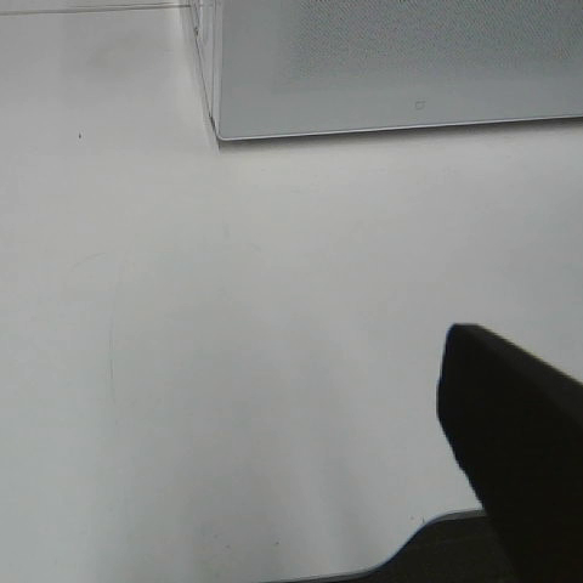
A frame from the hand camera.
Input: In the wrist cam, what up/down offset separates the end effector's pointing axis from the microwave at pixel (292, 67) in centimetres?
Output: up by 5.0
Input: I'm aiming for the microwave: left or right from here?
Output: right
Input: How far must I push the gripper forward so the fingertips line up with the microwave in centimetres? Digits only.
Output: 39.7
